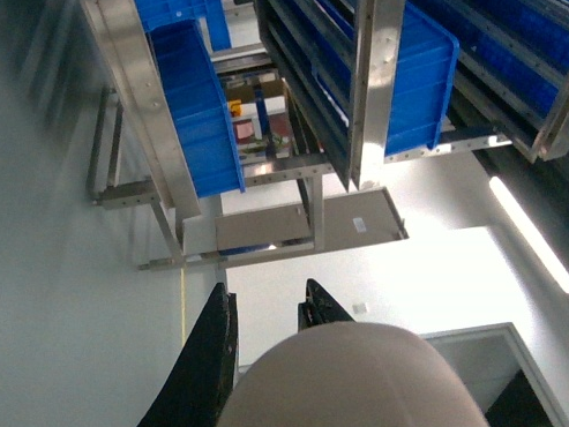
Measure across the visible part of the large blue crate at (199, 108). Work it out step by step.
Real size ≈ 14.1 cm
Edges: (172, 117), (225, 101)
Apparent size = √((225 - 172)² + (117 - 101)²) = 55 px
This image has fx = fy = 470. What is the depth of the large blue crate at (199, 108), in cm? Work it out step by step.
Depth = focal length × real size / apparent size = 470 × 14.1 / 55 = 120.5 cm
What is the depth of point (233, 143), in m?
1.242
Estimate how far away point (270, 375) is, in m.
0.079
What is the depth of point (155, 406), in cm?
8.1
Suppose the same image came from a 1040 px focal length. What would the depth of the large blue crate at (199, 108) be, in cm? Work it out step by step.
Depth = focal length × real size / apparent size = 1040 × 14.1 / 55 = 266.6 cm
